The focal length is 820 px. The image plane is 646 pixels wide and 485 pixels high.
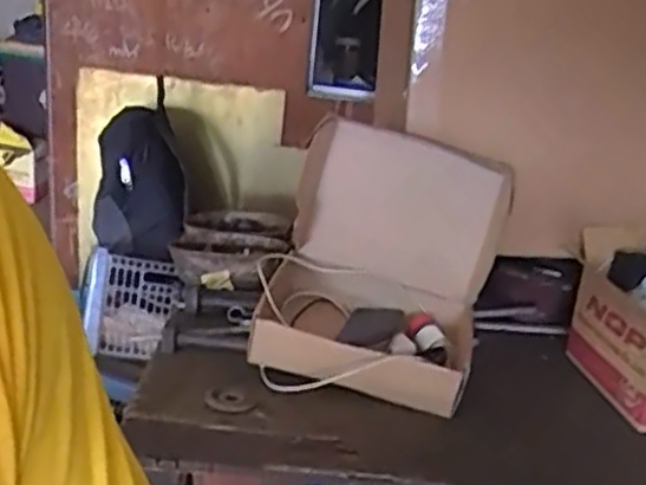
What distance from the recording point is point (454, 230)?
113.6 centimetres

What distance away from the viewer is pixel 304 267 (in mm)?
1187

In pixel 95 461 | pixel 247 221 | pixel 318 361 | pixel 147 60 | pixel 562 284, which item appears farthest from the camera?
pixel 147 60

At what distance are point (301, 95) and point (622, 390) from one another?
3.212 ft

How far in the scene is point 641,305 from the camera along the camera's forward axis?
1.042 meters

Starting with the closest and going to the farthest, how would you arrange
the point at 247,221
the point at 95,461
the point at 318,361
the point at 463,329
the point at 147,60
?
1. the point at 95,461
2. the point at 318,361
3. the point at 463,329
4. the point at 247,221
5. the point at 147,60

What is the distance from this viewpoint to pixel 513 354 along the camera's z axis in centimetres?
122.0

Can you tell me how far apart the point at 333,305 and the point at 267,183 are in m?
0.670

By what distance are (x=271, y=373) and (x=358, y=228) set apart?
269 millimetres

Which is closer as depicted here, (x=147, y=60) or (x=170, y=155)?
(x=170, y=155)

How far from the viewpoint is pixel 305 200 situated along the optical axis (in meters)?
1.148

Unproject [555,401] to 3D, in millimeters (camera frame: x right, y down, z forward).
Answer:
(327, 223, 1149)

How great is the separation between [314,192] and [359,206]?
0.247 feet

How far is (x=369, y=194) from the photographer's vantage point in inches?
46.20

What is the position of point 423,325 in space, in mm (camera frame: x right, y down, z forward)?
(141, 117, 1149)

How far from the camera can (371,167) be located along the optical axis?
1165mm

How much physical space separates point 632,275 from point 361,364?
0.417 metres

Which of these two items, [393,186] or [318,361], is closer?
[318,361]

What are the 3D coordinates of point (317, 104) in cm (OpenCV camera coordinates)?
(-1.3, -30.1, 178.9)

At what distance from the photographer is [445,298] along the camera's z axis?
114.6cm

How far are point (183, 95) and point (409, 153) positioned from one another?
2.958 feet

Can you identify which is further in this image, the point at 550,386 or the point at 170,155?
the point at 170,155

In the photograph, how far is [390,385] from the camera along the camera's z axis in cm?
97.5
